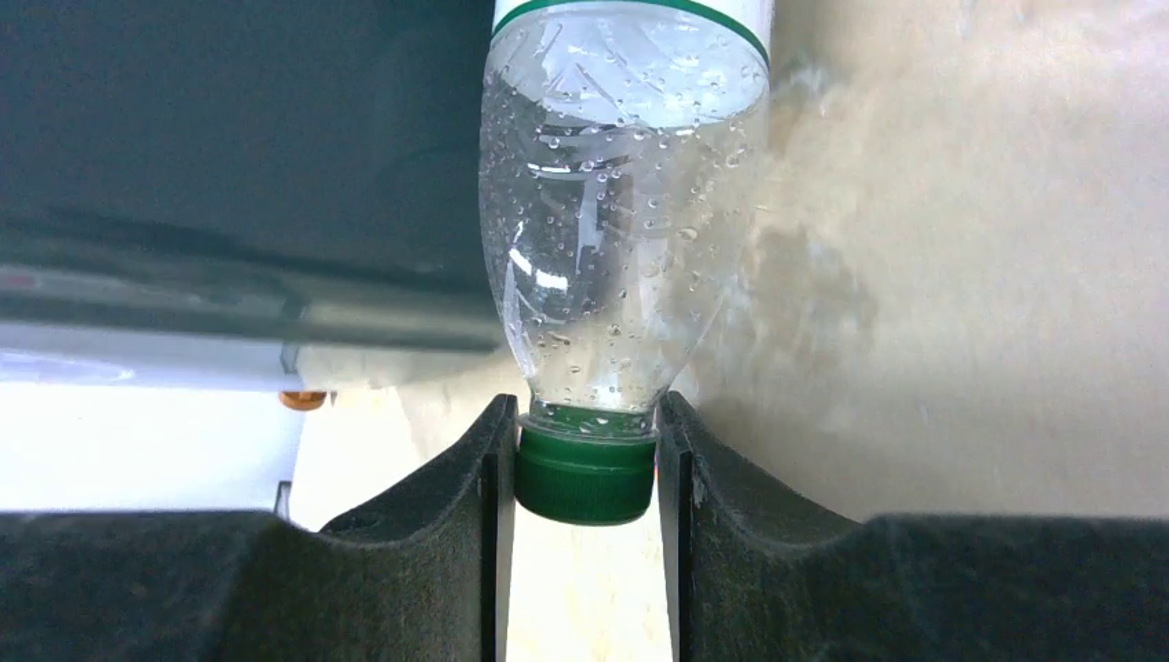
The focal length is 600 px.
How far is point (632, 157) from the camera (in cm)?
10.5
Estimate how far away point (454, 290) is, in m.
0.17
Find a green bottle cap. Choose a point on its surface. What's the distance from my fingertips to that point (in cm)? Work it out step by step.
Where the fingertips would meet: at (589, 402), depth ≈ 15.0 cm
Green bottle cap: at (582, 472), depth ≈ 11.6 cm
Ahead = object depth - fingertip depth = 11.6 - 15.0 = -3.4 cm
Right of the fingertips ≈ -0.1 cm
Down from the fingertips ≈ 1.0 cm
Straight-line distance = √(ahead² + right² + down²) = √((-3.4)² + (-0.1)² + 1.0²) = 3.5 cm
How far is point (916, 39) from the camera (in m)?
0.11
